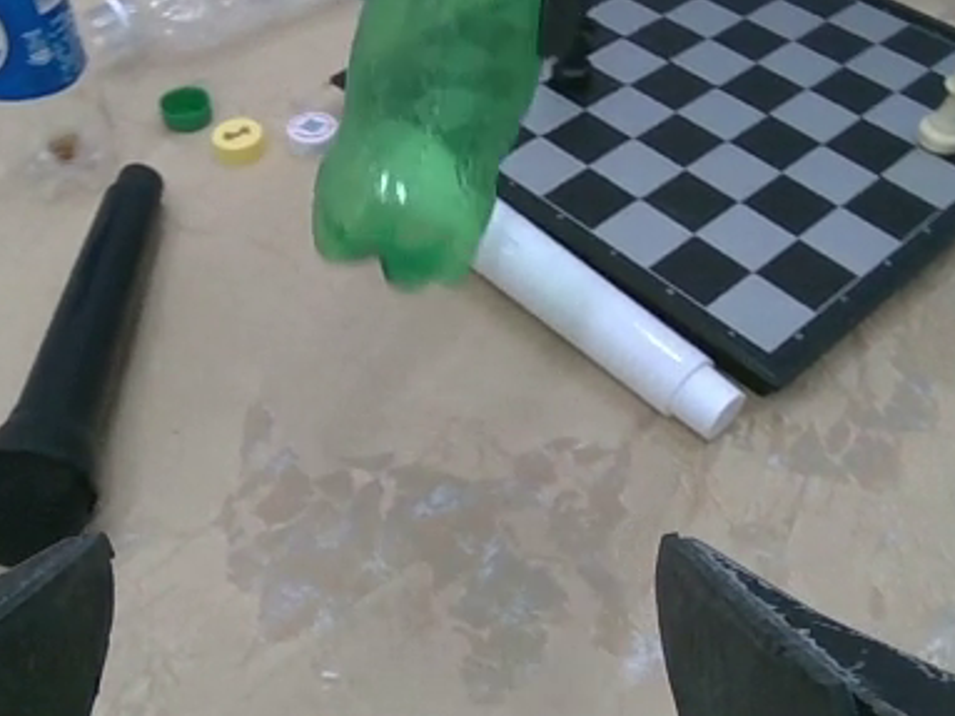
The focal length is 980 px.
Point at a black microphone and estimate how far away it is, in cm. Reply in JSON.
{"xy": [33, 475], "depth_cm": 36.6}
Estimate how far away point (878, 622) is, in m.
0.37
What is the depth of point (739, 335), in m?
0.43
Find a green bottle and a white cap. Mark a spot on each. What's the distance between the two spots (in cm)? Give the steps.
Green bottle: at (445, 71), depth ≈ 28.4 cm
White cap: at (709, 400), depth ≈ 40.6 cm
Gap across the image ≈ 14.7 cm
Depth gap = 40.6 - 28.4 = 12.2 cm
Total distance = √(gap across the image² + depth gap²) = √(14.7² + 12.2²) = 19.1 cm
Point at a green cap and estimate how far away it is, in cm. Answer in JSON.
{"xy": [188, 113], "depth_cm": 57.3}
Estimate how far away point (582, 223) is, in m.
0.48
